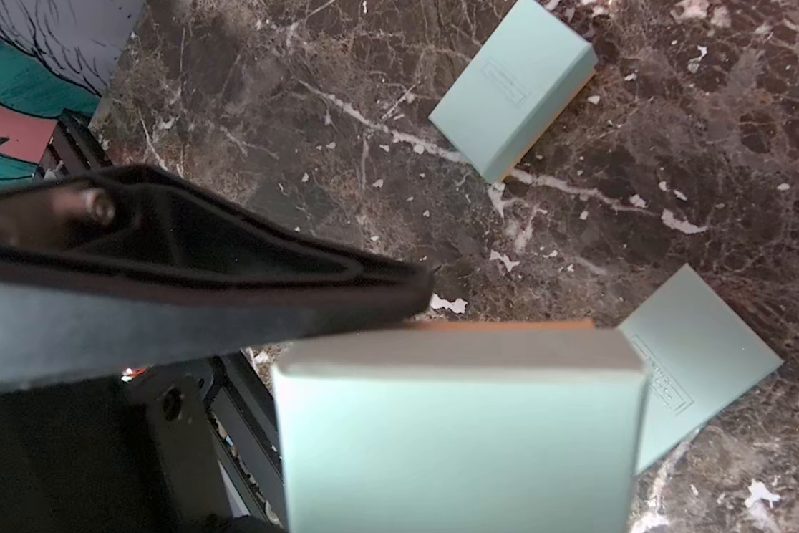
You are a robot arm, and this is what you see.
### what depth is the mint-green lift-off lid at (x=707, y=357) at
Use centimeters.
Approximately 20.1 cm

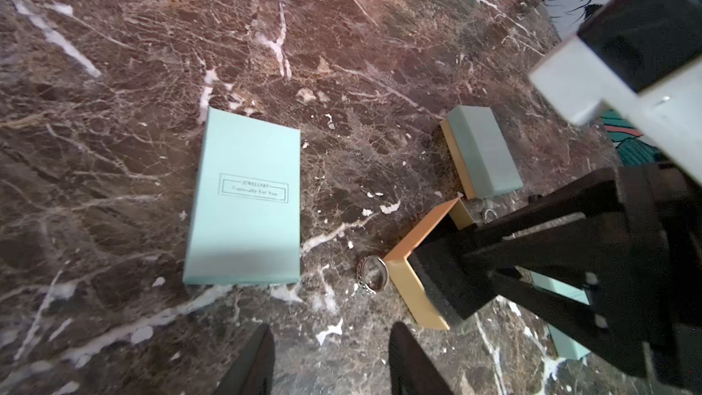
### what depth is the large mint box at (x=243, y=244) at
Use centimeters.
Approximately 12.9 cm

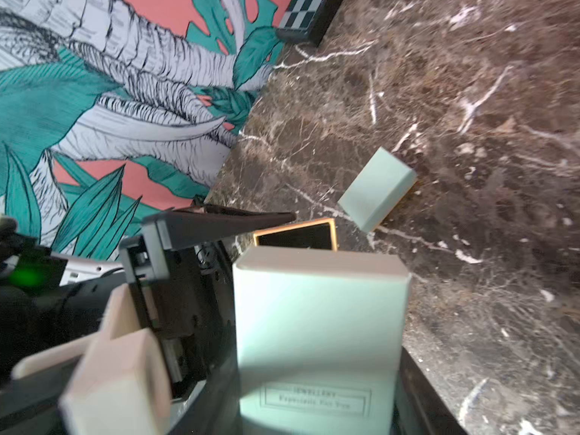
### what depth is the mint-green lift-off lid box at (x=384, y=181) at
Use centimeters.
Approximately 27.8 cm

